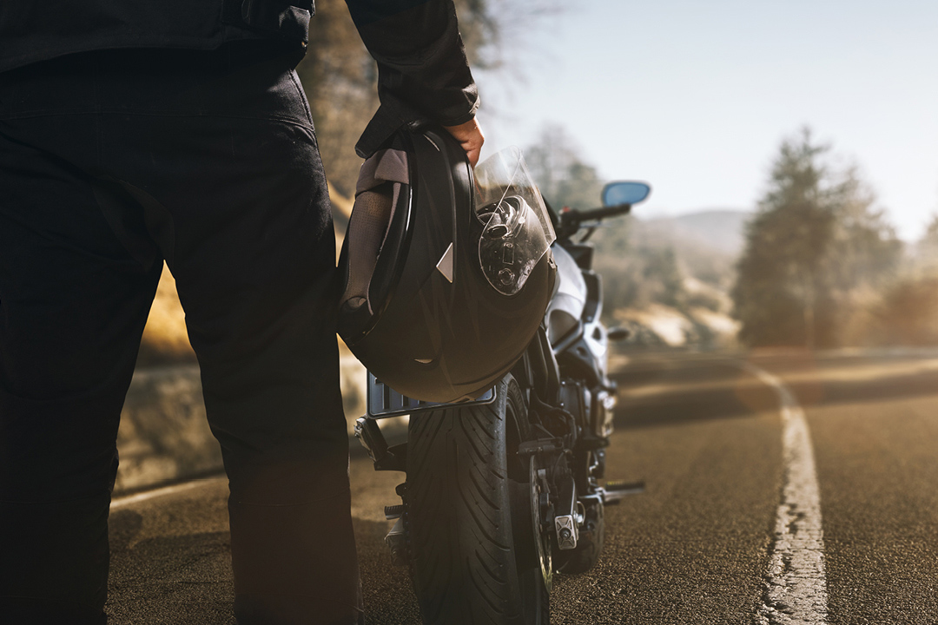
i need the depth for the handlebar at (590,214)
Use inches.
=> 125.9in
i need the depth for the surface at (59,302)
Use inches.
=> 72.1in
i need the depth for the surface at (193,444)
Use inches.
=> 171.5in
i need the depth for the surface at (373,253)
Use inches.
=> 76.9in
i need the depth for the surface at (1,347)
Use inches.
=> 72.2in
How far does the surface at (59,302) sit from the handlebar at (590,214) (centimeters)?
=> 172.4cm
